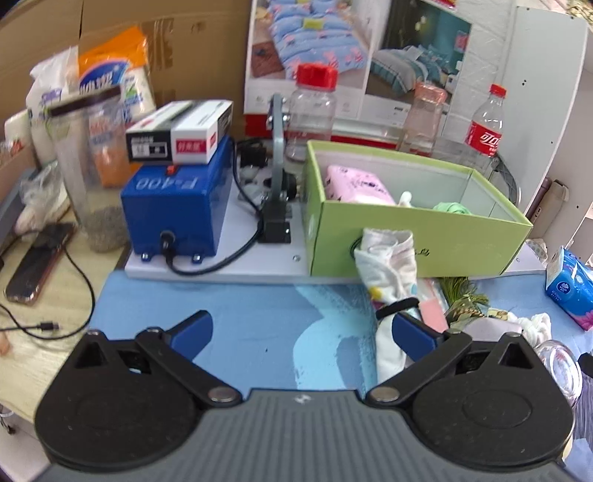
- How far off is the point at (370, 326) from whoever took this picture, in mm? No need to be exact.
- around 259 millimetres
- Guess how far the point at (280, 67) is from the lens. Give it in mm. No need to be exact.
- around 372 millimetres
- What distance is the point at (412, 335) from the camera at, in mm? No need to be exact.
- around 112 millimetres
- Which sits in front relative to the camera, the point at (195, 376) or the point at (447, 38)?
- the point at (195, 376)
- Give the depth of the point at (360, 326) relative to the camera. Give it in mm. No need to be exact.
- around 258 millimetres
